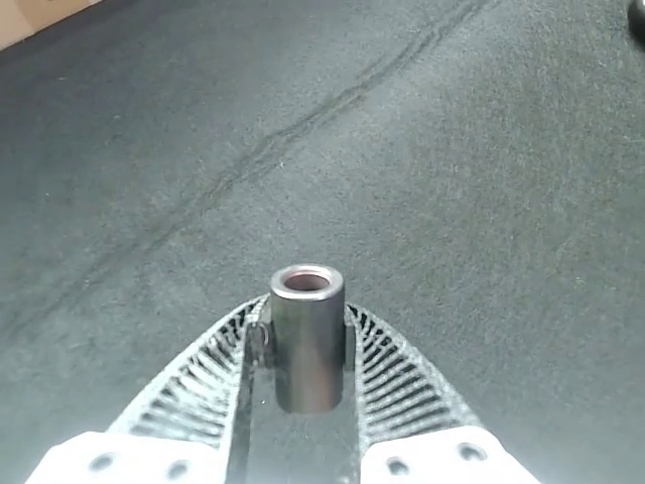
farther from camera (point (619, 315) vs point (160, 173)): Point (160, 173)
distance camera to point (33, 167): 10.7 in
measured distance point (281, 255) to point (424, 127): 4.5 in
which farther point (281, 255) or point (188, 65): Point (188, 65)
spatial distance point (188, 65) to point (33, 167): 4.5 in
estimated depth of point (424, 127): 10.6 in
